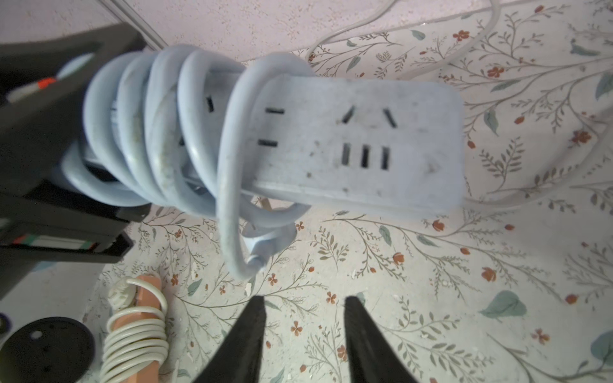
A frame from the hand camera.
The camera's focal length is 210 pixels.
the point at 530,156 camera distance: 9 in
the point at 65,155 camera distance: 3 in
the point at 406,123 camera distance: 3 in
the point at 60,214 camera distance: 3 in
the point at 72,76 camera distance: 3 in
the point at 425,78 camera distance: 12 in
